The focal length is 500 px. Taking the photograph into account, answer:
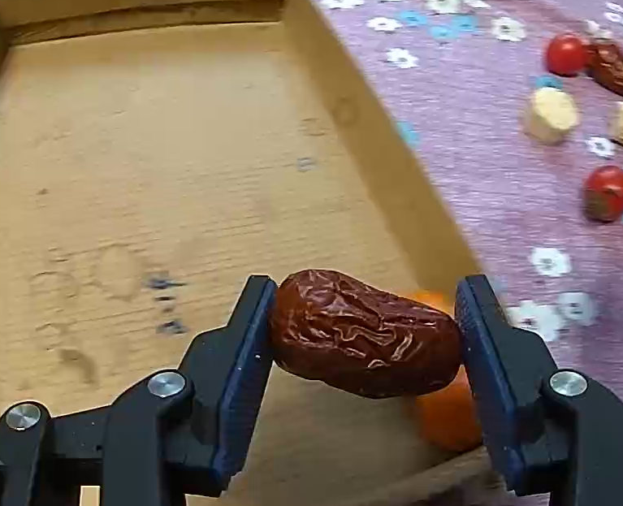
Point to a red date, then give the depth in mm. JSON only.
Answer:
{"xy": [364, 334], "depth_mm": 105}

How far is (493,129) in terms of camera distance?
276 mm

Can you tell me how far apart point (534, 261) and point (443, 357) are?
143 millimetres

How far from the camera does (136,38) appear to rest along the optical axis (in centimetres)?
28.3

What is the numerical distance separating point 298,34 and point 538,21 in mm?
205

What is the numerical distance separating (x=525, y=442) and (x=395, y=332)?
39mm

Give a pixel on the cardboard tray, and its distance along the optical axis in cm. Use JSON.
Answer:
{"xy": [131, 147], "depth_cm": 23.4}

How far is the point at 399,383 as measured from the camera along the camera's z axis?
10.7 cm

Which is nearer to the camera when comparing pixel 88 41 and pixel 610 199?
pixel 610 199

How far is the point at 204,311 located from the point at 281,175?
80mm

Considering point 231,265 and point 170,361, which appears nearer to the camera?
point 170,361

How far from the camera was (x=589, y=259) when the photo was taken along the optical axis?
0.23m

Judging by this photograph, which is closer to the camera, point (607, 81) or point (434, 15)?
point (607, 81)

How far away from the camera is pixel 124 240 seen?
20.4 cm

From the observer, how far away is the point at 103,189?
0.22 metres

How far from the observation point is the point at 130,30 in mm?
288

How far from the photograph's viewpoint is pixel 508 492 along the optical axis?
0.542 feet

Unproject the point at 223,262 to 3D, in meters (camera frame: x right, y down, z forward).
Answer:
(-0.036, 0.005, 0.206)

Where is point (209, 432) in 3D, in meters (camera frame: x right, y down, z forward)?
(-0.018, 0.031, 0.080)
